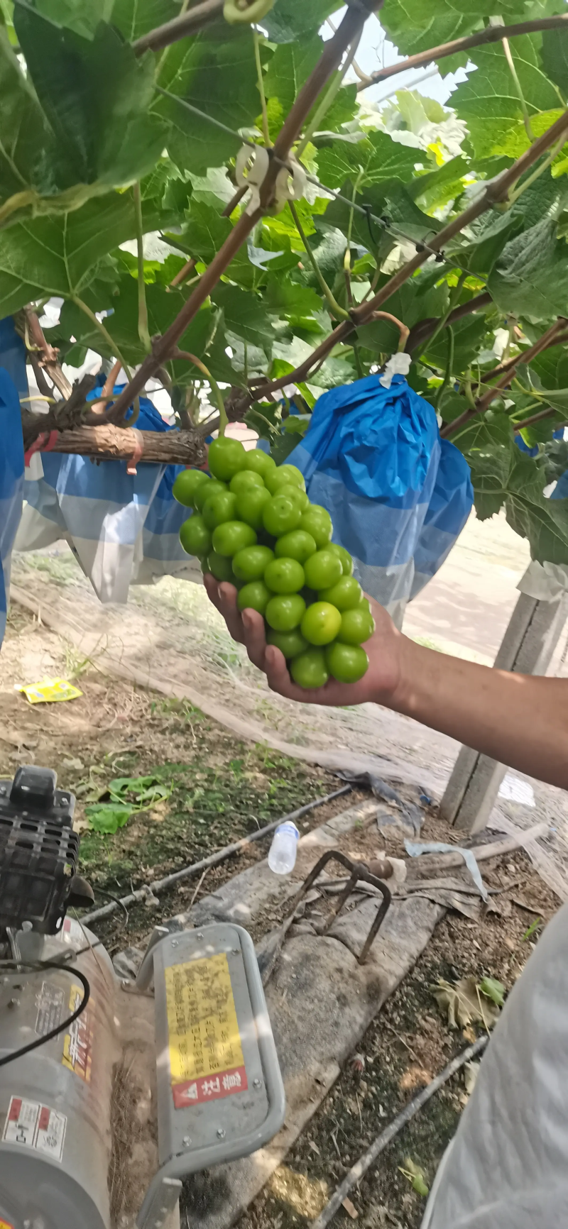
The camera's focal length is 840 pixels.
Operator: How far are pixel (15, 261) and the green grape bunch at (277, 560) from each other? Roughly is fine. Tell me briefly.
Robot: The distance is about 24cm.
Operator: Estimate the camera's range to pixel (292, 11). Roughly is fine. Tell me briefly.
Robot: 45cm, roughly.
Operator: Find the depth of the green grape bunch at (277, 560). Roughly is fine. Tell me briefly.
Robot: About 55cm.
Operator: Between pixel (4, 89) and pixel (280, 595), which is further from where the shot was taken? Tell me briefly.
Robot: It would be pixel (280, 595).
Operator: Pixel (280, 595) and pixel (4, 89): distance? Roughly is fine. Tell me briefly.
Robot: It comes to 31cm.
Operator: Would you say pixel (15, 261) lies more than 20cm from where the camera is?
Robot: Yes.
